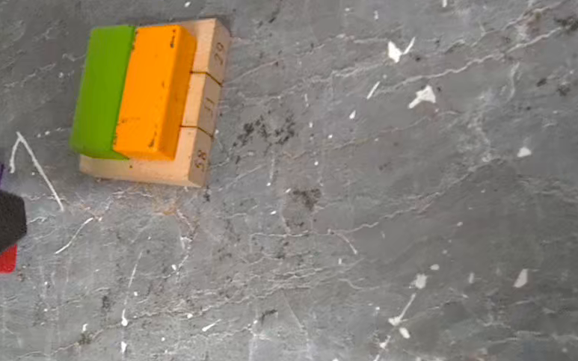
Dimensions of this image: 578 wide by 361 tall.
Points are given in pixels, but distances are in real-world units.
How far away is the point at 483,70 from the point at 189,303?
0.163 m

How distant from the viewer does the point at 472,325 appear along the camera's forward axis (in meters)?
0.186

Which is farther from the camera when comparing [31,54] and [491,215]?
[31,54]

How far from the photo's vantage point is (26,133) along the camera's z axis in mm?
327

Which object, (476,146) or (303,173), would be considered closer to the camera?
(476,146)

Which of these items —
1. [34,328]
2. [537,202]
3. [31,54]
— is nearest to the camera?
[537,202]

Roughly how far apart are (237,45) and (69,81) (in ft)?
0.388

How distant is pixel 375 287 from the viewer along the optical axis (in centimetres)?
20.6

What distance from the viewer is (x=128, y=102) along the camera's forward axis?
0.253 metres

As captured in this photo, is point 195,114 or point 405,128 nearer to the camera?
point 405,128

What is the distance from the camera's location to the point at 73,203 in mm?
294

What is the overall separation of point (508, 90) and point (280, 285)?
0.120 m

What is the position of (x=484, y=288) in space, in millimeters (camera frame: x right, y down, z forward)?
(74, 39, 188)

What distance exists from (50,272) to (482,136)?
241mm

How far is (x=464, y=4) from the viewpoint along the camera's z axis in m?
0.223

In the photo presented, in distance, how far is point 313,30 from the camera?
25.3 centimetres

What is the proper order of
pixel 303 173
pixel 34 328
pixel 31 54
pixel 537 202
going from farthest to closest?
pixel 31 54 > pixel 34 328 > pixel 303 173 > pixel 537 202

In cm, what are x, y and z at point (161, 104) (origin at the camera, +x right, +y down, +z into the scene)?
(-5.9, -3.1, 24.4)

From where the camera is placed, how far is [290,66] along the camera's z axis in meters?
0.253

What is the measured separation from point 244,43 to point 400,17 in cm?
7.9

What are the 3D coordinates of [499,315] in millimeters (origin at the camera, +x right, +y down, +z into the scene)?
(79, 48, 183)

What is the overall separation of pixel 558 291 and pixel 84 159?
0.764 ft

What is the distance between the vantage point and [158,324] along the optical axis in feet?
0.813
